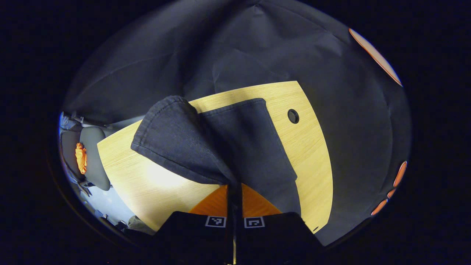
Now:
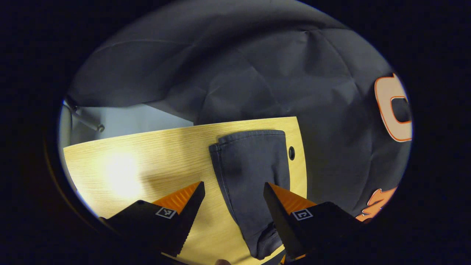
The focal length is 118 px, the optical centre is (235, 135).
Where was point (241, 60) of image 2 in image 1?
[226, 48]
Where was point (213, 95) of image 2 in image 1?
[220, 81]
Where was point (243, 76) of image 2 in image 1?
[234, 59]
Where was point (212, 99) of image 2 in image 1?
[221, 84]
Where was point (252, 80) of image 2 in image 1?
[243, 60]
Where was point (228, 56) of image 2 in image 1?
[213, 49]
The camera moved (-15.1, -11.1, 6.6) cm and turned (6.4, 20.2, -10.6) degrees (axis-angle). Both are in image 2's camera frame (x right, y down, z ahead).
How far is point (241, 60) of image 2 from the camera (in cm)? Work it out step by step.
Match in image 1: (226, 48)
Lens distortion: too large to triangulate
Estimated depth ≈ 42.1 cm
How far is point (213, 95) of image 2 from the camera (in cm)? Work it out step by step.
Match in image 1: (220, 81)
Lens distortion: too large to triangulate
Estimated depth ≈ 62.1 cm
